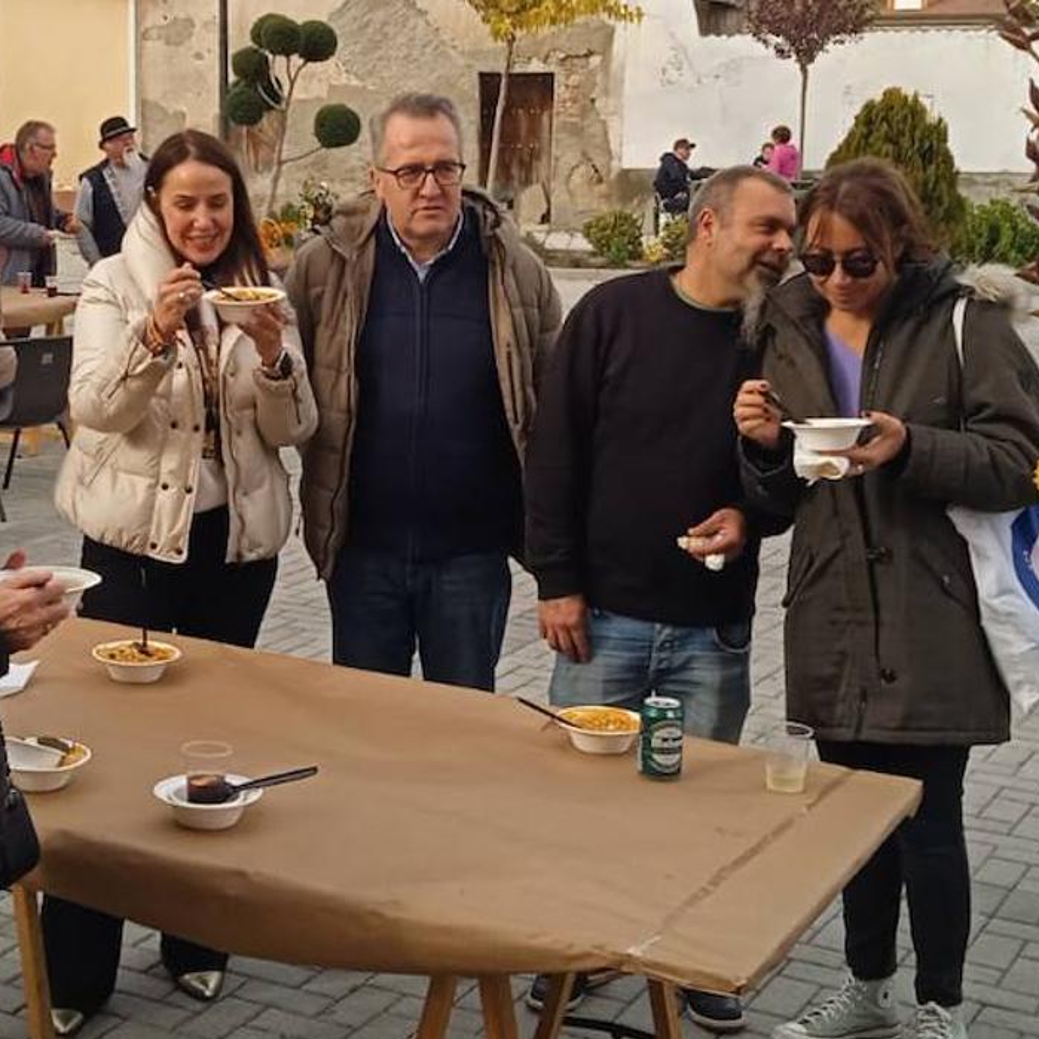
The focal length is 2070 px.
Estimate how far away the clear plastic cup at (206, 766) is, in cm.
381.9
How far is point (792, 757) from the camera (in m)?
3.789
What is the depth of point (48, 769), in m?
3.783
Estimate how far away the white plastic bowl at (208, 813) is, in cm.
358.6
